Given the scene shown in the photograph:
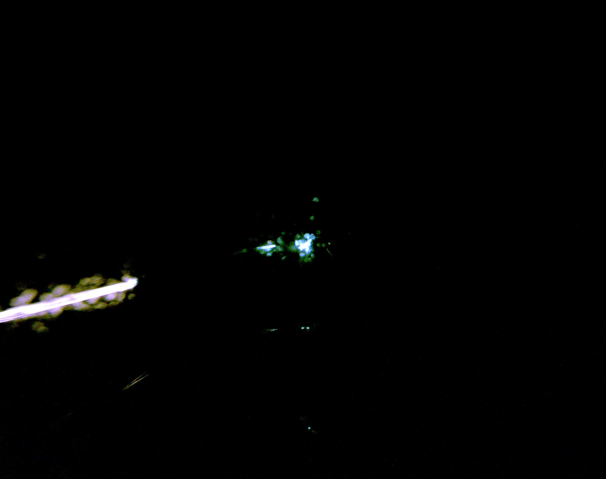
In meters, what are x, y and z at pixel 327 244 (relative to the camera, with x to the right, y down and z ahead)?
(3.91, 1.24, 43.17)

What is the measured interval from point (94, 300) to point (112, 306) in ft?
0.97

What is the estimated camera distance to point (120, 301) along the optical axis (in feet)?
13.8

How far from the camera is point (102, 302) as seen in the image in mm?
4167

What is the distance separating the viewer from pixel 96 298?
4.15 m

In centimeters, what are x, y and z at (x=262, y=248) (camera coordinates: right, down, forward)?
(-656, 149, 3357)

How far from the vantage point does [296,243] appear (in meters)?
61.8

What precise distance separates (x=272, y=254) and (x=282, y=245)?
1.82 meters

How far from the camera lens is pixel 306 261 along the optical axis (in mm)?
15643

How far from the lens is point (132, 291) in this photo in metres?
4.34

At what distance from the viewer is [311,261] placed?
15.9m

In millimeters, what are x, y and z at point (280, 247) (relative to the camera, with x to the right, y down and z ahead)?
(-4028, 1334, 34006)

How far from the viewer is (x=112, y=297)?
4.22 metres

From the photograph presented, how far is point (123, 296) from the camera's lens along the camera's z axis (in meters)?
4.25
